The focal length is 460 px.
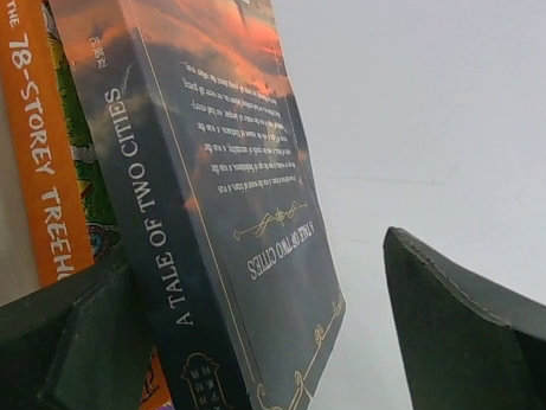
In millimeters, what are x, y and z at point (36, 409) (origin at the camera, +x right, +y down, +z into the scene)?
(-36, 31, 72)

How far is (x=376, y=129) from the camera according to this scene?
56.9 centimetres

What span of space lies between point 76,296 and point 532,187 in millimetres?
548

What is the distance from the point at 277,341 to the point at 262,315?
11 millimetres

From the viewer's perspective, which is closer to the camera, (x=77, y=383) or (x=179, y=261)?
(x=77, y=383)

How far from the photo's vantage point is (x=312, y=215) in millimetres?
219

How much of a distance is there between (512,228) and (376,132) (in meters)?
0.195

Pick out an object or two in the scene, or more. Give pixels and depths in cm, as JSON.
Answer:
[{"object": "orange book", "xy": [34, 132], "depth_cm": 13.4}]

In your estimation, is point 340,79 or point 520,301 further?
point 340,79

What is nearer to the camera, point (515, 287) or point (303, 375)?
point (303, 375)

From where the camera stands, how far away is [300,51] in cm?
57.4

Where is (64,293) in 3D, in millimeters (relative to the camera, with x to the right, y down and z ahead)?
(-42, 18, 93)

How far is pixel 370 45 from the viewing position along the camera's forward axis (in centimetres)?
54.7

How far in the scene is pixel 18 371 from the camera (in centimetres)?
6.7

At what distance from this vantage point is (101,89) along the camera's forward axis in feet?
0.351

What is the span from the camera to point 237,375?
4.31 inches

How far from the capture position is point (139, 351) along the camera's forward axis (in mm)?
122
